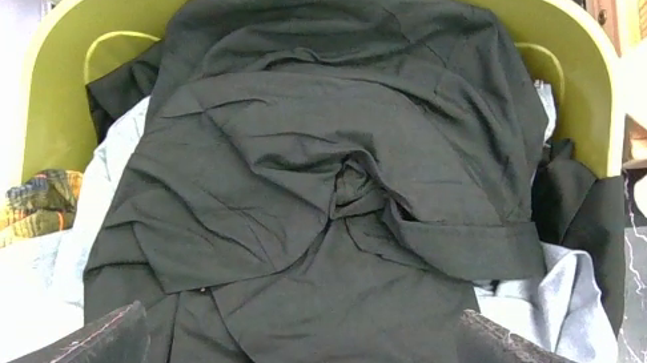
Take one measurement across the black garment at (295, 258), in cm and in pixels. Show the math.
Real size ≈ 29.3 cm
Edges: (88, 256), (543, 261)
Apparent size = √((543 - 88)² + (261 - 256)²) = 455 px
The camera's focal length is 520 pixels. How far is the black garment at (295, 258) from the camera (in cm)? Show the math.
Distance = focal length · real size / apparent size = 520 · 29.3 / 455 = 33.5 cm
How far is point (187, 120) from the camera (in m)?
0.338
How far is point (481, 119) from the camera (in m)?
0.350
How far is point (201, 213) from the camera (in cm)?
33.9
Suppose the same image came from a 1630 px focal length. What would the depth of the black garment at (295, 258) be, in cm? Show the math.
Distance = focal length · real size / apparent size = 1630 · 29.3 / 455 = 105.0 cm
